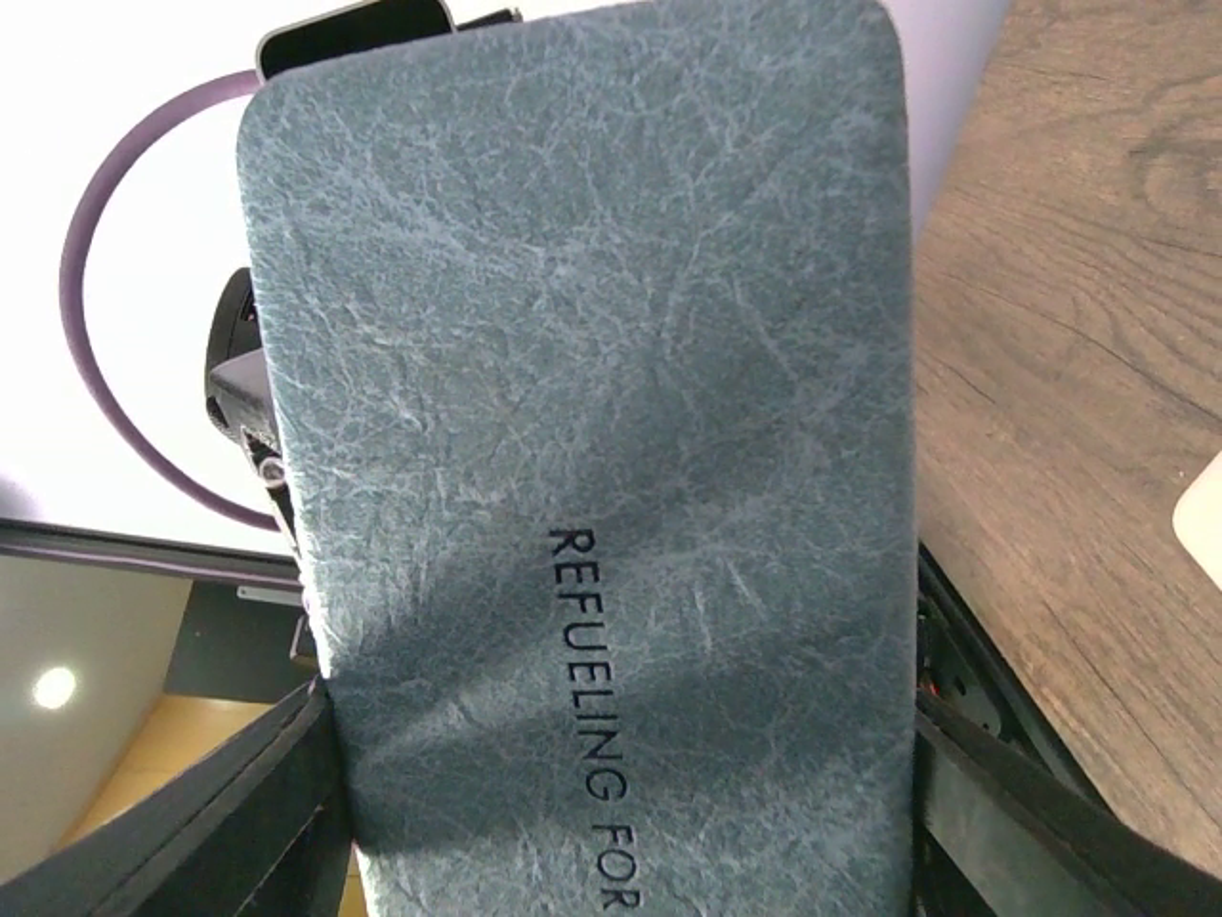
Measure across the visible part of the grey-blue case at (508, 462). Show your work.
True size ≈ 6.2 cm
Edges: (288, 467), (911, 455)
Size in the image = √((911 − 288)² + (467 − 455)²) = 623 px
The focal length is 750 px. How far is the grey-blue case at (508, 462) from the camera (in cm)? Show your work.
Distance from the camera = focal length × true size ÷ size in the image = 750 × 6.2 ÷ 623 = 7.5 cm
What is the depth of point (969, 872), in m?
0.07
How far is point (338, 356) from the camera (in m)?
0.07
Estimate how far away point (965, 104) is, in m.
0.65
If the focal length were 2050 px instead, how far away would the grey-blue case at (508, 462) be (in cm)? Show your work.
Distance from the camera = focal length × true size ÷ size in the image = 2050 × 6.2 ÷ 623 = 20.4 cm
